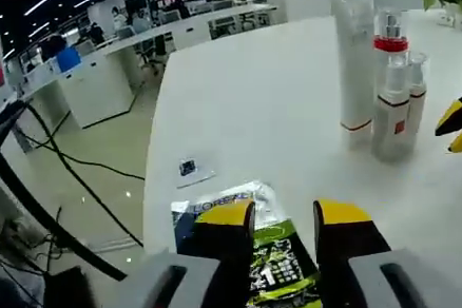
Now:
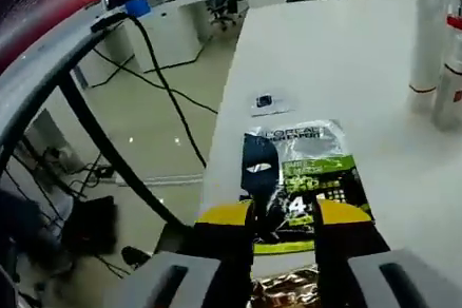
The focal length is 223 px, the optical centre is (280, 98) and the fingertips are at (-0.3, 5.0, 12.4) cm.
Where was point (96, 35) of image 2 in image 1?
[4, 125]
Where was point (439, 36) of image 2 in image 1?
[367, 64]
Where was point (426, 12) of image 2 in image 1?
[350, 38]
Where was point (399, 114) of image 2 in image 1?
[336, 155]
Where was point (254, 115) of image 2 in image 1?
[179, 187]
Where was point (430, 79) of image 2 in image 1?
[364, 113]
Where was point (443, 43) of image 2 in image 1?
[373, 72]
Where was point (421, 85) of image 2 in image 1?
[354, 123]
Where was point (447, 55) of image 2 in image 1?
[380, 85]
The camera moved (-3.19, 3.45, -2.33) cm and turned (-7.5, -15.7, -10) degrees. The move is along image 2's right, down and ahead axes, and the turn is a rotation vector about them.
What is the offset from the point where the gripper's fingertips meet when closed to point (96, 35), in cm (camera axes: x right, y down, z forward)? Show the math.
In image 1: (4, 125)
Lens distortion: too large to triangulate
Depth by eye ≈ 16.4 cm
Right of the camera ≈ -18.9 cm
Down from the camera ≈ -6.5 cm
From the fingertips = (right, down, depth) − fingertips = (-18.9, -6.5, 16.4) − (-0.3, 5.0, 12.4) = (-18.6, -11.5, 4.0) cm
Is that point where the fingertips would close? no
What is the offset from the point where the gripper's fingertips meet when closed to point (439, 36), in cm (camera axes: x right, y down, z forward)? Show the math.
In image 1: (367, 64)
Lens distortion: too large to triangulate
Depth by eye ≈ 20.5 cm
Right of the camera ≈ 18.7 cm
Down from the camera ≈ -7.3 cm
From the fingertips = (right, down, depth) − fingertips = (18.7, -7.3, 20.5) − (-0.3, 5.0, 12.4) = (19.0, -12.3, 8.1) cm
Is that point where the fingertips would close? no
